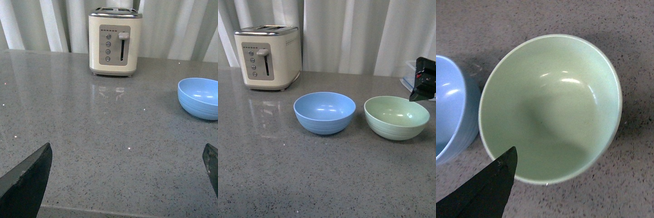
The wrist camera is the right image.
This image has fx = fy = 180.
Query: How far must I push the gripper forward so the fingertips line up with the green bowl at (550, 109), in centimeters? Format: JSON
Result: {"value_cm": 10.9}
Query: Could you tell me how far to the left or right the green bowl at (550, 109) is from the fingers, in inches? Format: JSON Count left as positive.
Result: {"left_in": 1.3}
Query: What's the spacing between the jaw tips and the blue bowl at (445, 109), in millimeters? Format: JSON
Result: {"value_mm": 243}
